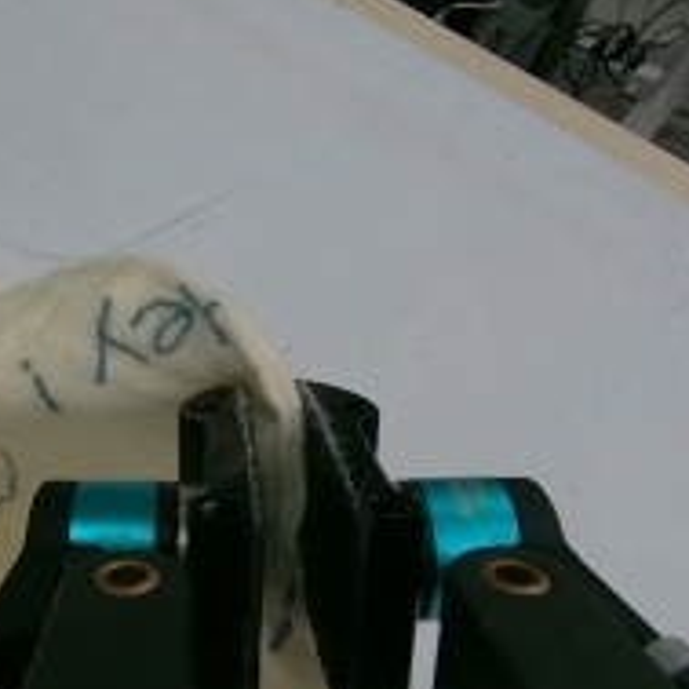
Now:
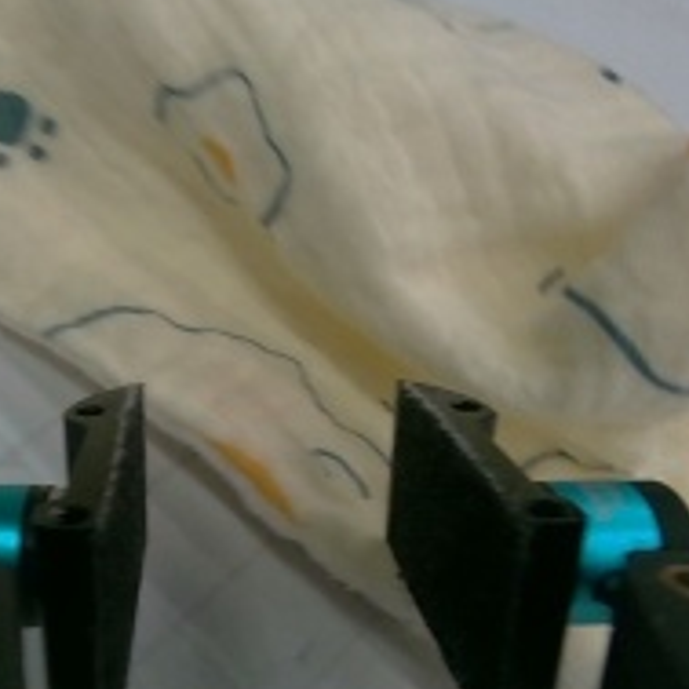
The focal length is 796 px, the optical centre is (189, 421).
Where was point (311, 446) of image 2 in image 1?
hidden
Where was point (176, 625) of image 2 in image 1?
out of view
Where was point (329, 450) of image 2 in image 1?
hidden
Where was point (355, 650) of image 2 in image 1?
out of view
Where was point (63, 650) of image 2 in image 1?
on the gripper
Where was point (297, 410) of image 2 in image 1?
hidden
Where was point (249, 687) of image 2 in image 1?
out of view
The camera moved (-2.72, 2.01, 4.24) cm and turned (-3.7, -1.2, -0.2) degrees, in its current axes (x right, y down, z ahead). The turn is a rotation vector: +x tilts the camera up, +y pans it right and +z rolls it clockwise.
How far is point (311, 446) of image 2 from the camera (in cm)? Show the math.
In image 1: hidden, so can't triangulate
Depth by eye ≈ 10.7 cm
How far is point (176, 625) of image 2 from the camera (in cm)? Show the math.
In image 1: out of view, so can't triangulate
Depth by eye ≈ 11.7 cm
